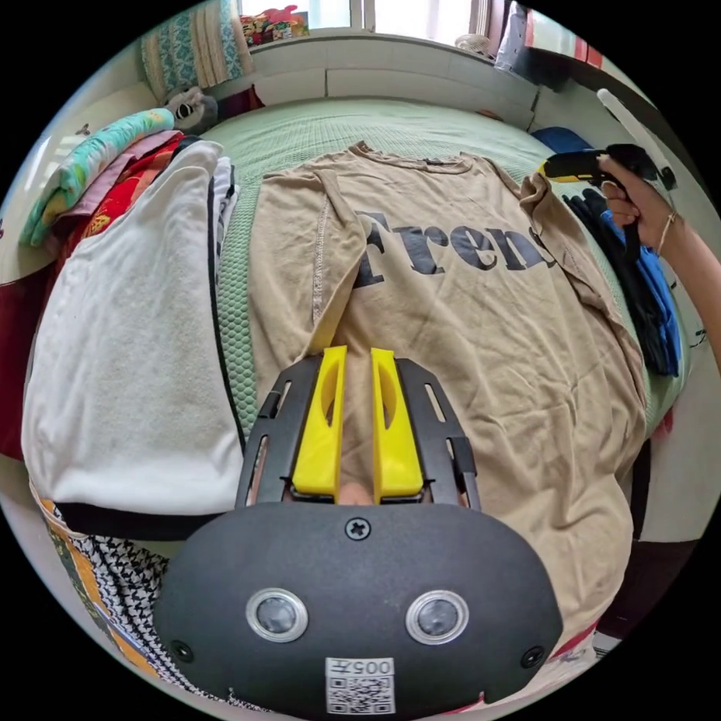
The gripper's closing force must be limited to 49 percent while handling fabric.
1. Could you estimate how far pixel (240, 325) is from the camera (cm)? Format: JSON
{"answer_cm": 17.4}
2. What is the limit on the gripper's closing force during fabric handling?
49 percent
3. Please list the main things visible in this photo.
Bed, shirt, folded fabrics, grippers, hand, window
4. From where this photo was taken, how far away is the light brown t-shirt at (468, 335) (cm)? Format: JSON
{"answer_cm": 17.9}
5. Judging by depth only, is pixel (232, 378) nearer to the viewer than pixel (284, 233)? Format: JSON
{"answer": true}
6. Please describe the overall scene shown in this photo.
A tan shirt with dark lettering is spread out on a bed with a pale green cover, with piles of folded fabric on both sides. A black gripper with yellow jaws is in the foreground, and a hand at the right holds another black and yellow device. A window is visible at the top.
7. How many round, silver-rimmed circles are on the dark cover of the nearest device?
Two
